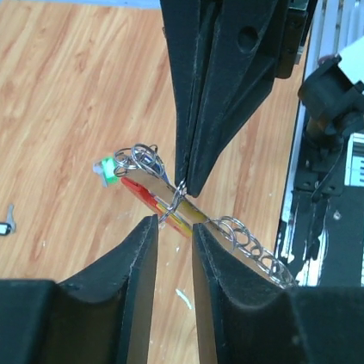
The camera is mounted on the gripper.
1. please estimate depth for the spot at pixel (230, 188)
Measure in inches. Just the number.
21.1
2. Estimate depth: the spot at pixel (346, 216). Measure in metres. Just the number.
0.495
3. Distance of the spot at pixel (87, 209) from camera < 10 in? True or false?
false
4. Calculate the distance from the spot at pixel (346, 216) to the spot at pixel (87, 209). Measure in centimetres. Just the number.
40.3
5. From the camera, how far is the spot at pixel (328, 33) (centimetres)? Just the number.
63.2
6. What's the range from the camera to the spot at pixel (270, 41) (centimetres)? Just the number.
15.8
